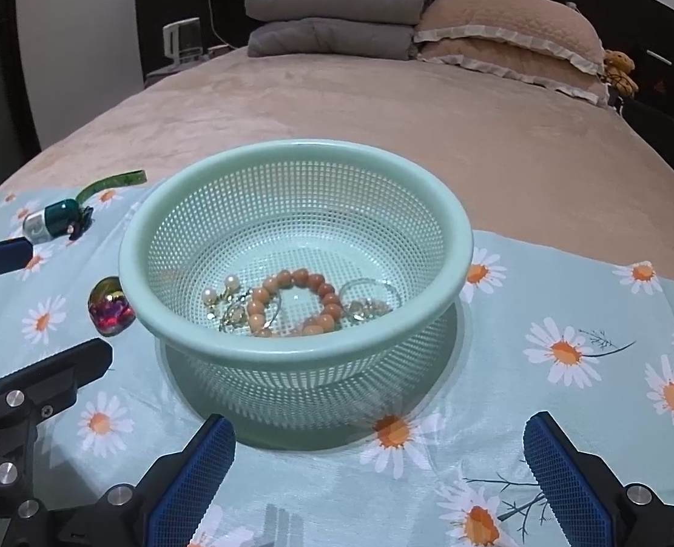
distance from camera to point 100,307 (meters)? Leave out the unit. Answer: 0.24
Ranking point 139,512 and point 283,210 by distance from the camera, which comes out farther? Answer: point 283,210
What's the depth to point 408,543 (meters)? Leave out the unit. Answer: 0.14
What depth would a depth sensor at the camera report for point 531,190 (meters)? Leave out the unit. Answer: 0.39
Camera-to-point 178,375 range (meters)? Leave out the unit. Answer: 0.22
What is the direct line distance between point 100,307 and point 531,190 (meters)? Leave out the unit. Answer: 0.45
